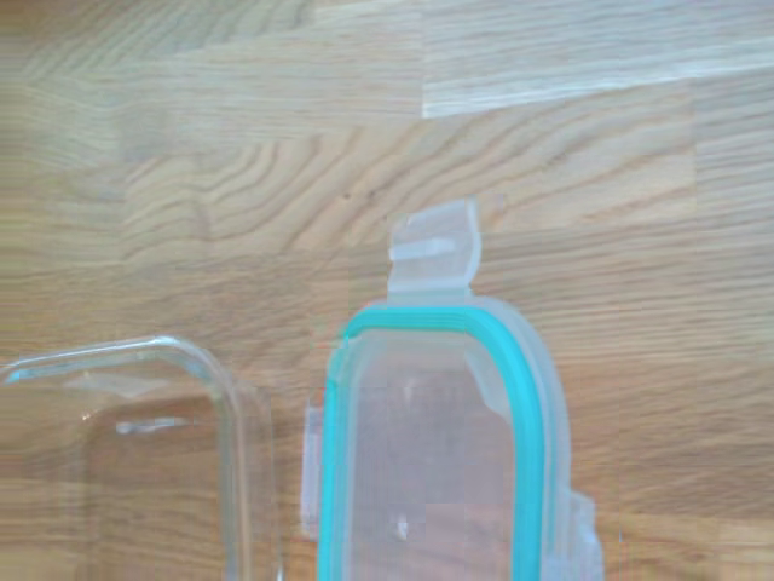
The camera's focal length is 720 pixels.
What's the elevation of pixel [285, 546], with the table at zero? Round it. 0 inches
